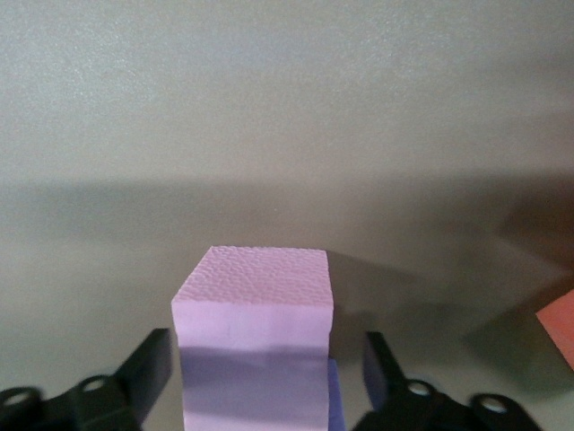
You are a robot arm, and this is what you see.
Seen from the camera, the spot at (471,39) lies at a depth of 15 centimetres.
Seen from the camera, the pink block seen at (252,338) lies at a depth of 13 centimetres.
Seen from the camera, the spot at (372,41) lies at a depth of 15 centimetres.
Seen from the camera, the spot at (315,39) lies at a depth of 15 centimetres.
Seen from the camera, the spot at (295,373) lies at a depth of 13 centimetres.
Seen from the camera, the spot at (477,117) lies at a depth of 15 centimetres.
